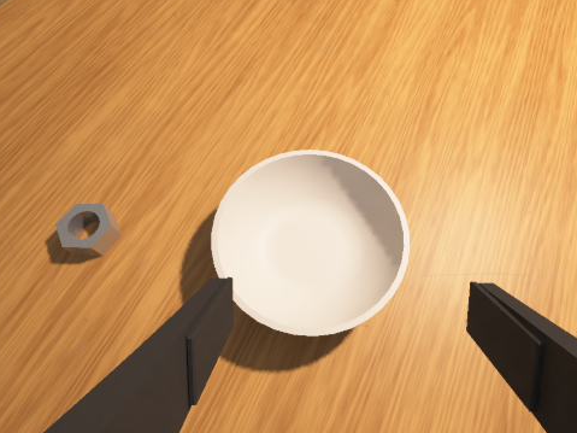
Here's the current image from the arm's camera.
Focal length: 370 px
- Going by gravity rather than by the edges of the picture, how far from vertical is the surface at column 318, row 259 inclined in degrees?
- 90°.
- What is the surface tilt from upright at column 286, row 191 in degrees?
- 44°.
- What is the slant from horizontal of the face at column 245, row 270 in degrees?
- 49°.
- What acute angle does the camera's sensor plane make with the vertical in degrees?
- 65°.
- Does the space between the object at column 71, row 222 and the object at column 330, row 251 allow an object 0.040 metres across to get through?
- Yep.
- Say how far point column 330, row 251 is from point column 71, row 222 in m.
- 0.143 metres.
